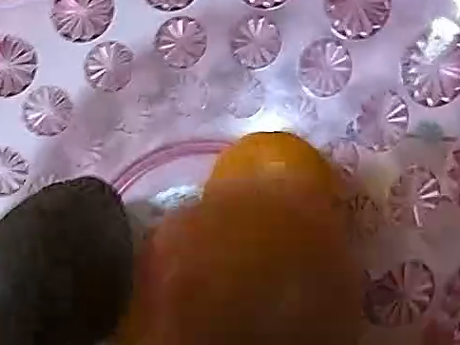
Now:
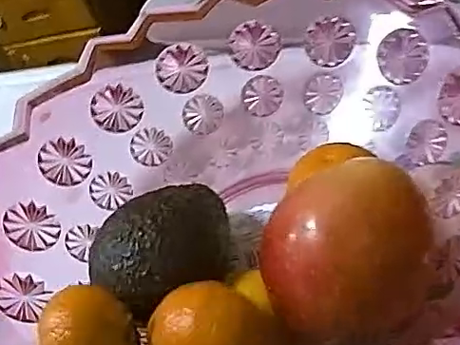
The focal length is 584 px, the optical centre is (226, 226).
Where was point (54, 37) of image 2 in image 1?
out of view
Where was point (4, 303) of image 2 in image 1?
out of view
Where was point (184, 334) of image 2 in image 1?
out of view
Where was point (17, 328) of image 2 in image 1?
out of view
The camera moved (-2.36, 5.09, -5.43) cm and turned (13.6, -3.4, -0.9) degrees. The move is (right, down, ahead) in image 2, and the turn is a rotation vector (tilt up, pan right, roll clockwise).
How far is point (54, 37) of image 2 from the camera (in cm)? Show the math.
In image 1: out of view, so can't triangulate
Estimated depth ~ 137.2 cm
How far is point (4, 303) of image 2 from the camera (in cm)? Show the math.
In image 1: out of view, so can't triangulate
Estimated depth ~ 23.6 cm
